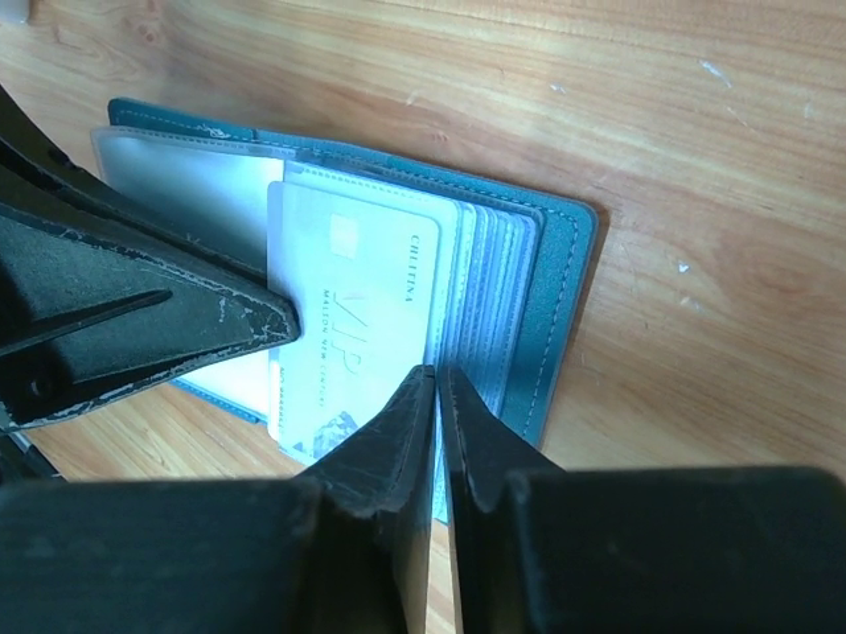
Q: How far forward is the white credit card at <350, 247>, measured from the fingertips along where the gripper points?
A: 29 mm.
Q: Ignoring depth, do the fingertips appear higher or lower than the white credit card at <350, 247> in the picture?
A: In the picture, the fingertips appear lower than the white credit card at <350, 247>.
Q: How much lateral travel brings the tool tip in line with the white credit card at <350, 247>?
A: Something like 19 mm left.
